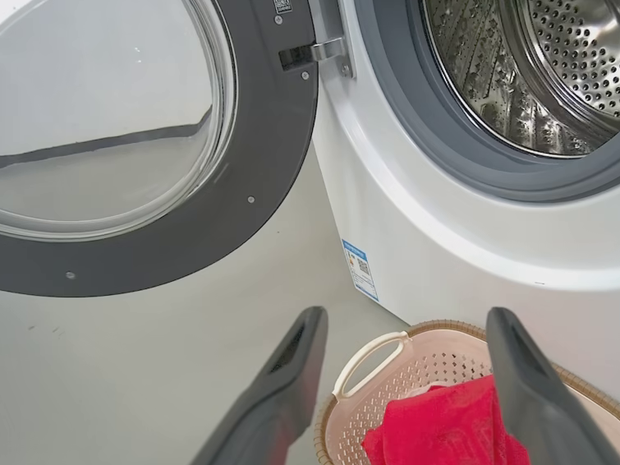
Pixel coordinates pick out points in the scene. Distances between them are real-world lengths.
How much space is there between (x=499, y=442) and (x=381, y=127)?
387 millimetres

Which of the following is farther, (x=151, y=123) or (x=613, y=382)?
(x=151, y=123)

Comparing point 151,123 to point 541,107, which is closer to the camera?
point 151,123

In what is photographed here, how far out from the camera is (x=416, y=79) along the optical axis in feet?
1.591

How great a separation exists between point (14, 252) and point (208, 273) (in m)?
0.587

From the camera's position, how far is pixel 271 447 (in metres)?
0.072

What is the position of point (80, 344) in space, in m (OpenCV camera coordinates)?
(-0.487, 0.244, 0.937)

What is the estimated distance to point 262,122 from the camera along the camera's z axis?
0.509 meters

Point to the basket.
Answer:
[369,361]

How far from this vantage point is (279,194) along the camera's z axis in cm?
55.2

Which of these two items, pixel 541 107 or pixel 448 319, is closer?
pixel 448 319

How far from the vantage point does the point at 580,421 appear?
2.37 inches

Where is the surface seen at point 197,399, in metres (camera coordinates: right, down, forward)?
(-0.195, 0.290, 0.710)

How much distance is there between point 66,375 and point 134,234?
532 mm

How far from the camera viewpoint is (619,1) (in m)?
0.549

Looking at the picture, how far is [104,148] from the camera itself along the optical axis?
0.477 meters

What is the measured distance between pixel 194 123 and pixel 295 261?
56.8cm

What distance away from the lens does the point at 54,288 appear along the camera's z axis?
50.4cm
